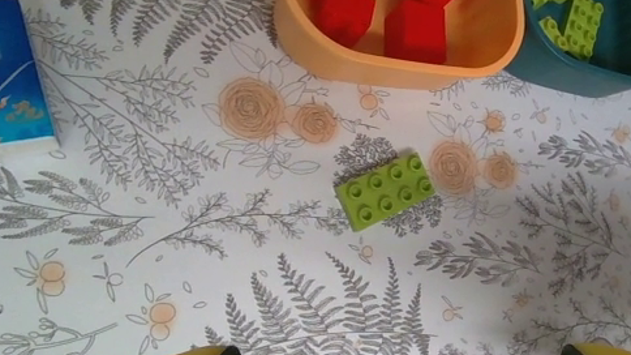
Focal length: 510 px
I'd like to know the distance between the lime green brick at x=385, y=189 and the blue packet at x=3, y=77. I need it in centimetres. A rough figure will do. 21 centimetres
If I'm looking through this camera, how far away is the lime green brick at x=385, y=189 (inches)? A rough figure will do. 13 inches
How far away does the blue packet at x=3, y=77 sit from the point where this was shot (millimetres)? 240 millimetres
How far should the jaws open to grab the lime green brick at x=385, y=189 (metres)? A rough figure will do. 0.03 metres
